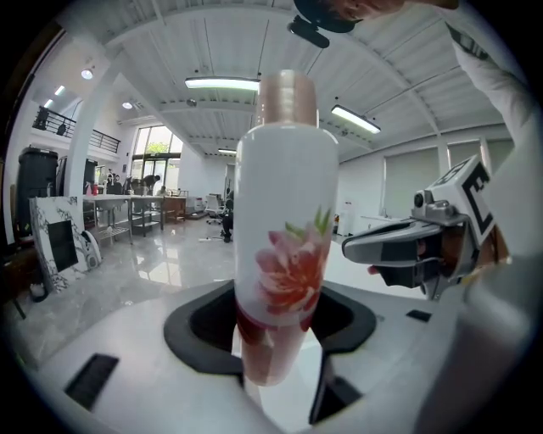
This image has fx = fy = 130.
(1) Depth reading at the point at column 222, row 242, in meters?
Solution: 2.56
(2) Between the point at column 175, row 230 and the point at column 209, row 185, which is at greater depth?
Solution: point at column 209, row 185
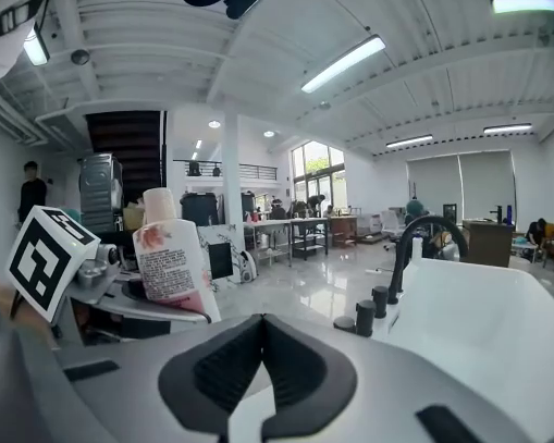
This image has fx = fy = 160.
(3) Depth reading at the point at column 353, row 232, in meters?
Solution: 4.29
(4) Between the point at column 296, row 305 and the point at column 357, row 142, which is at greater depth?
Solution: point at column 357, row 142
